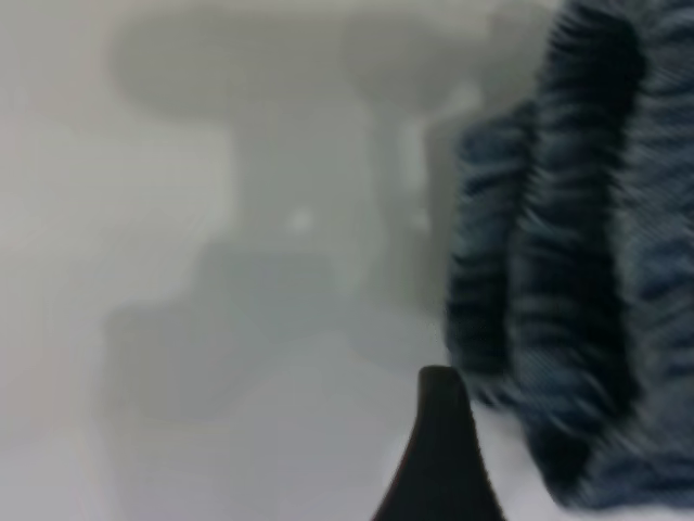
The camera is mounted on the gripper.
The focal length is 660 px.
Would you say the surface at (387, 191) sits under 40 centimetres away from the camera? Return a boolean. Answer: true
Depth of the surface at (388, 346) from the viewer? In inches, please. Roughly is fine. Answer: 7
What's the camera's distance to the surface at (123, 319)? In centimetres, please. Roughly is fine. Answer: 18
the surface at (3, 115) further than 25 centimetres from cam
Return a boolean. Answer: false
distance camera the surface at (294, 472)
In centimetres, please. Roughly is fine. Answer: 19
